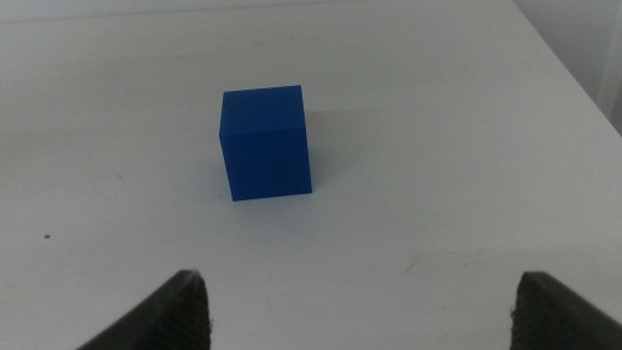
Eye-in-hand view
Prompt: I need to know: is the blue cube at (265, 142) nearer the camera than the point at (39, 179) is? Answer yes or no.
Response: Yes

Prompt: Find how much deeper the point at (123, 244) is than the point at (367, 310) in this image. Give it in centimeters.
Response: Approx. 5.0 centimeters

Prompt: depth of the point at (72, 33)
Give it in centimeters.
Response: Approx. 59.2 centimeters

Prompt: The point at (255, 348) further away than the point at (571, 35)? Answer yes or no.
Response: No

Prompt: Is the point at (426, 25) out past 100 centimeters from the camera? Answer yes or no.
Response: No

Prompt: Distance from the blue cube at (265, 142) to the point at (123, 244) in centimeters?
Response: Approx. 10.2 centimeters

